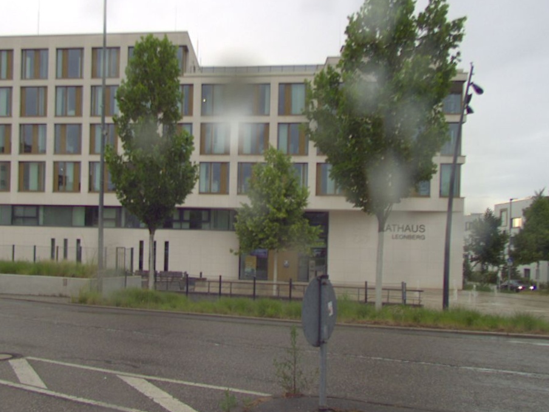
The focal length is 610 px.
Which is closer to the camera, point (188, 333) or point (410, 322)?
point (188, 333)

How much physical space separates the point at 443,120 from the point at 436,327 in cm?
562

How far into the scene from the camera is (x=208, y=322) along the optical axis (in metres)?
14.7

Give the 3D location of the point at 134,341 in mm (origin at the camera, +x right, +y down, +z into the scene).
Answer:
(-2445, 2297, 10284)

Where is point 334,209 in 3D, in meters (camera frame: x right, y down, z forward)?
(4.78, 0.35, 51.47)

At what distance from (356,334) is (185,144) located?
8262 mm

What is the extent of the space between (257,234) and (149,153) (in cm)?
1142

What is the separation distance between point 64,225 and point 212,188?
13573 mm

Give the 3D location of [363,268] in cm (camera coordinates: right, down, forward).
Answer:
(729, 520, 5284)

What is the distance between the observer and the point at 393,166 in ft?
49.3

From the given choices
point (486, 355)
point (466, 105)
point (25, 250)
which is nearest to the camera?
point (486, 355)

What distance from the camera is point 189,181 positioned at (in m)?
17.9

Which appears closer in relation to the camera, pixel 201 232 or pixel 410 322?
pixel 410 322

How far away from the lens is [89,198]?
5110cm

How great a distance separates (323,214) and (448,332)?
42436mm

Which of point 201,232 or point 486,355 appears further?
point 201,232

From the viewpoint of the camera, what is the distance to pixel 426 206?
51.7 meters

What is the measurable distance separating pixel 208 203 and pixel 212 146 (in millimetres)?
4781

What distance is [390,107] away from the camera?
47.6ft

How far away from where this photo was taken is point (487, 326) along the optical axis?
12773 mm

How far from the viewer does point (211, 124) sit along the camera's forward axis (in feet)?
170

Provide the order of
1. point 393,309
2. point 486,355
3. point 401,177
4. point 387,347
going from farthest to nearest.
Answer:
point 401,177 > point 393,309 > point 387,347 > point 486,355

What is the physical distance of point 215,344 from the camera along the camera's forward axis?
10.0 metres
